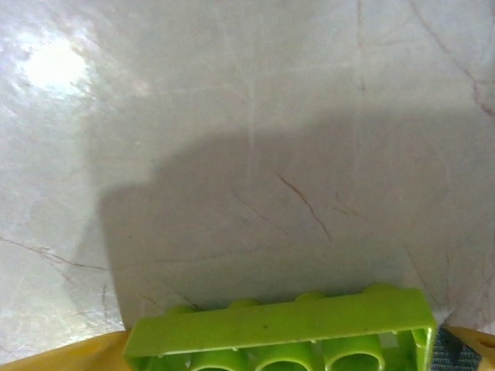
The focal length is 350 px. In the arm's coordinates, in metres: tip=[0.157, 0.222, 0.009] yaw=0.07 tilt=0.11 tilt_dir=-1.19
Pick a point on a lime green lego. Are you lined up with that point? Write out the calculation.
Lime green lego: at (284, 355)
Where the gripper would land: (286, 349)
Offset right in the image ≈ -0.001 m
Offset up in the image ≈ 0.014 m
Image right, in the arm's axes = (cos(yaw), sin(yaw)) = (cos(0.07), sin(0.07)) = (0.998, 0.070)
Image up, in the arm's axes = (-sin(yaw), cos(yaw)) = (-0.070, 0.998)
Move = offset right × image right + offset up × image up = -0.001 × (0.998, 0.070) + 0.014 × (-0.070, 0.998) = (-0.002, 0.014) m
Goal = tip + move = (0.157, 0.222) + (-0.002, 0.014) = (0.155, 0.236) m
Distance to move = √((-0.002)² + 0.014²) = 0.014 m
Lined up (within 0.02 m)? 0.014 < 0.02, so yes
